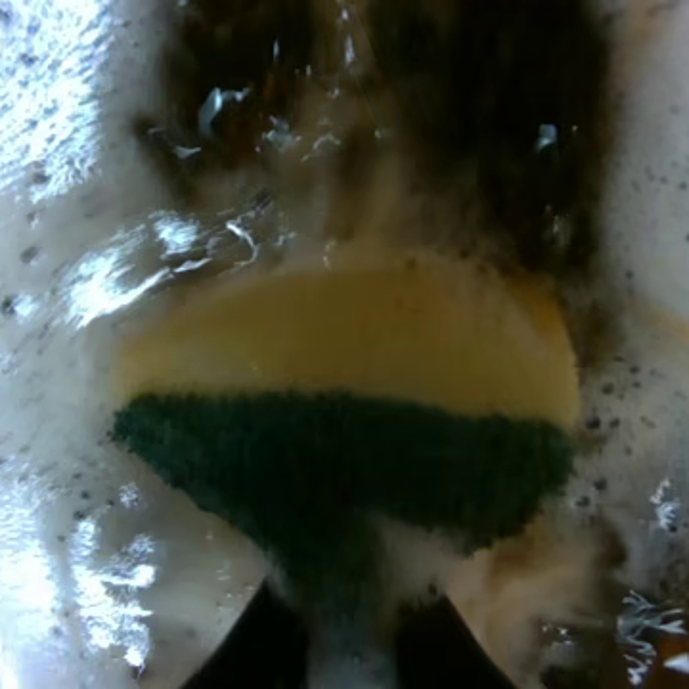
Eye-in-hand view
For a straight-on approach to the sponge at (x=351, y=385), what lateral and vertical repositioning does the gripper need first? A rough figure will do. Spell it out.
Right: one millimetre, up: thirty-six millimetres.
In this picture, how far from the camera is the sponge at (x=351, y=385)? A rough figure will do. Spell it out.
Seventy-three millimetres.
